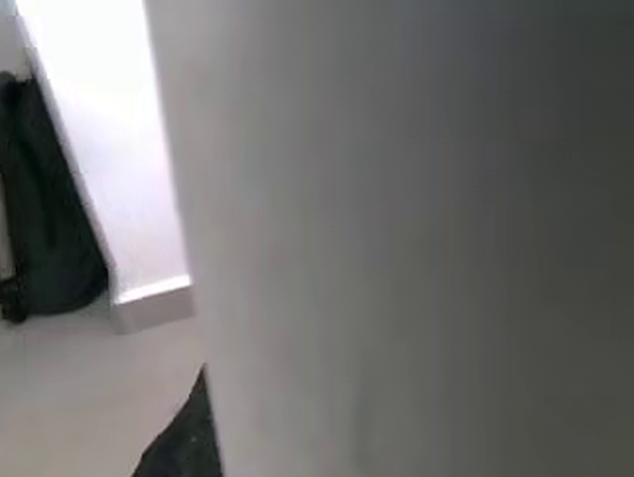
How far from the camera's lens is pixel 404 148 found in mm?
45

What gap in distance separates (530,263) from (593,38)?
0.043 ft

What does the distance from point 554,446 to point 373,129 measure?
0.076ft

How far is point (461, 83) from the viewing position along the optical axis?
0.042 m

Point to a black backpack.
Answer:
[30,217]

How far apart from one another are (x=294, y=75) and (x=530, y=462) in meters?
0.028

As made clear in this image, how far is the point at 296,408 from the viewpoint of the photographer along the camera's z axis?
0.056 m

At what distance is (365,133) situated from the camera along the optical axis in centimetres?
4.6

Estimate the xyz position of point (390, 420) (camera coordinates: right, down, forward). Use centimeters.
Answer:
(0.5, 1.2, 5.2)

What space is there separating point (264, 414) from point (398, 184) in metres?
0.022

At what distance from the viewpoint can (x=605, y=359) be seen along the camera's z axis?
0.047 meters

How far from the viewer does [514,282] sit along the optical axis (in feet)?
0.150

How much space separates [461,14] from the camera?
41mm

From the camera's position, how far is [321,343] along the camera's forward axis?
0.173 ft

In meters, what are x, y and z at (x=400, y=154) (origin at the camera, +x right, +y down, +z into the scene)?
(0.005, -0.005, 0.045)
